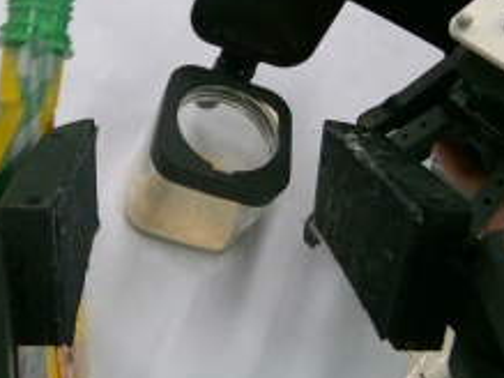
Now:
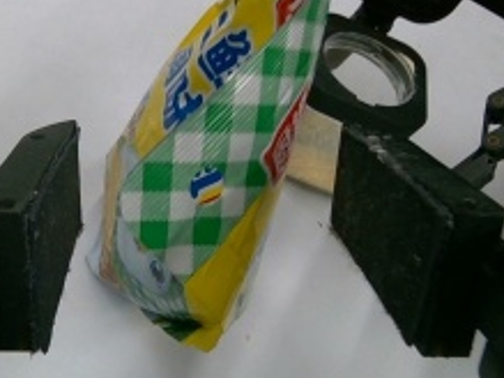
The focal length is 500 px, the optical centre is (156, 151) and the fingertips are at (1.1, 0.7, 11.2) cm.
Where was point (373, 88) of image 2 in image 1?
[242, 140]
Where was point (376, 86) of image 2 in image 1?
[245, 140]
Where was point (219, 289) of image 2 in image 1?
out of view
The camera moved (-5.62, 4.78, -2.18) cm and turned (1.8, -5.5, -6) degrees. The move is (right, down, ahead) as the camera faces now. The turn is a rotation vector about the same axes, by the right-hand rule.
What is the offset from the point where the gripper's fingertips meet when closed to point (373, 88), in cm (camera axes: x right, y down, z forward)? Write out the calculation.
In image 1: (242, 140)
Lens distortion: small
Corrected for the turn = (242, 140) rotated by (-1.8, 5.5, 6) degrees = (292, 167)
Parallax in x = 292 − 373 = -81 px
Pixels from centre = 292 − 156 = 136 px
Depth = (focal length × move right − pixels from centre × move ahead) ÷ parallax = (500 × (-5.62) − 136 × (-2.18)) ÷ (-81) = (-2810 − (-296.48)) ÷ (-81) = -2513.52 ÷ (-81) = 31.0 cm
Right of the camera = (x − centre x) × depth ÷ focal length = (373 − 156) × 31.0 ÷ 500 = 13.5 cm
Down from the camera = (y − centre y) × depth ÷ focal length = (88 − 151) × 31.0 ÷ 500 = -3.9 cm
From the fingertips = (right, down, depth) − fingertips = (13.5, -3.9, 31.0) − (1.1, 0.7, 11.2) = (12.4, -4.6, 19.8) cm
Between the fingers? no
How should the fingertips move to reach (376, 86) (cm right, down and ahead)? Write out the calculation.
In image 1: (245, 140)
Lens distortion: small
Corrected for the turn = (245, 140) rotated by (-1.8, 5.5, 6) degrees = (295, 168)
Parallax in y = 168 − 86 = 82 px
Pixels from centre = 168 − 151 = 17 px
Depth = (focal length × move down − pixels from centre × move ahead) ÷ parallax = (500 × 4.78 − 17 × (-2.18)) ÷ 82 = (2390 − (-37.06)) ÷ 82 = 2427.06 ÷ 82 = 29.6 cm
Right of the camera = (x − centre x) × depth ÷ focal length = (376 − 156) × 29.6 ÷ 500 = 13.0 cm
Down from the camera = (y − centre y) × depth ÷ focal length = (86 − 151) × 29.6 ÷ 500 = -3.8 cm
From the fingertips = (right, down, depth) − fingertips = (13.0, -3.8, 29.6) − (1.1, 0.7, 11.2) = (11.9, -4.5, 18.4) cm
Between the fingers? no
